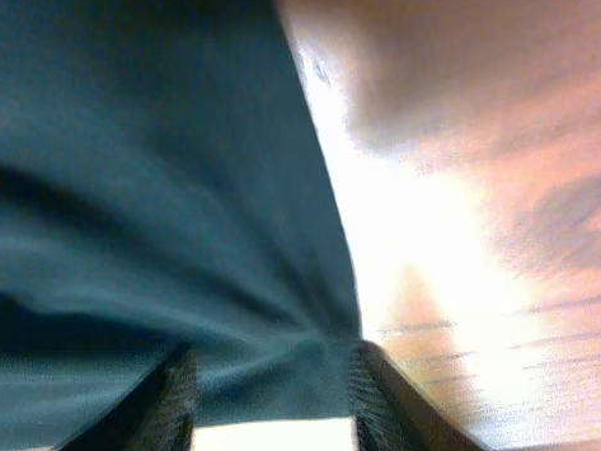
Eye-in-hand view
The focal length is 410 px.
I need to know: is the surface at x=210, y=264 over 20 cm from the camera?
No
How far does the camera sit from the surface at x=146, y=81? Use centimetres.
9.8 cm
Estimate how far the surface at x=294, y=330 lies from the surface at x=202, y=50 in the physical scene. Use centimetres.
10.0 cm
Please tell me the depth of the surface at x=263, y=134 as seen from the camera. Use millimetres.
108 mm
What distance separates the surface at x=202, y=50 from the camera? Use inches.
3.7 in
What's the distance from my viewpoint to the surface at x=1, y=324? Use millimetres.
144 mm
